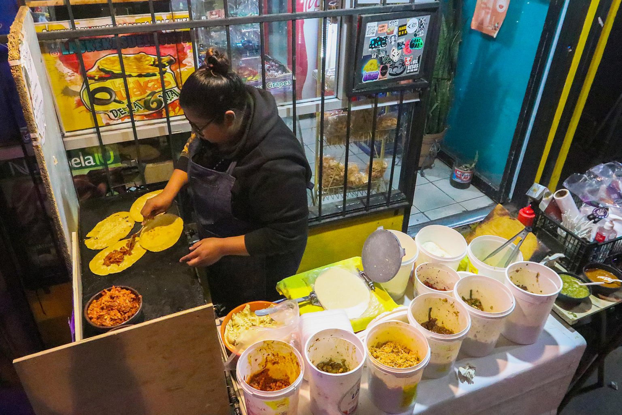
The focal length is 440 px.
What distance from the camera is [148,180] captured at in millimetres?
2090

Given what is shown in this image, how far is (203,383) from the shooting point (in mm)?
1212

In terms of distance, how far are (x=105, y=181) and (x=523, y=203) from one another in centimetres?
299

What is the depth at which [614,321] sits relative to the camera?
222 centimetres

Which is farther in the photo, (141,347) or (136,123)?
(136,123)

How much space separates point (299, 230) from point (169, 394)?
0.69 m

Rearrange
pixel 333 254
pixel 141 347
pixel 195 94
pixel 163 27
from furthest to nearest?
1. pixel 333 254
2. pixel 163 27
3. pixel 195 94
4. pixel 141 347

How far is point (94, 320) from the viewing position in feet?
4.02

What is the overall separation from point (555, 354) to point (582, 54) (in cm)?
225

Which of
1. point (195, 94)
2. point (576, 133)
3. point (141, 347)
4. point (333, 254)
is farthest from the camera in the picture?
point (576, 133)

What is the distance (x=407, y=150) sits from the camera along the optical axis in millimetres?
2447

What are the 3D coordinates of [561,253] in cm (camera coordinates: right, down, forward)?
(116, 21, 202)

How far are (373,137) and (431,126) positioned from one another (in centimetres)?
192

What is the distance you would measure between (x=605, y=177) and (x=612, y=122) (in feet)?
2.98

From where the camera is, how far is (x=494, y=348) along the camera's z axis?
1.49 m

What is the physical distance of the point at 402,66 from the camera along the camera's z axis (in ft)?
6.95

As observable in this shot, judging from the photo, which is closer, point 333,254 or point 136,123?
point 136,123

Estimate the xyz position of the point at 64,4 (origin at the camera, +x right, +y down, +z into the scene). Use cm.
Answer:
(-90, -74, 159)

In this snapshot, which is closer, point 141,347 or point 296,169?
point 141,347

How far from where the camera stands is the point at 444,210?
3639 mm

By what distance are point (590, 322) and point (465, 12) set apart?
9.05 ft

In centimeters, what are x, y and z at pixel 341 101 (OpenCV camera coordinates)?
(15, -53, 218)

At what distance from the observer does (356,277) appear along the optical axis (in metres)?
1.61
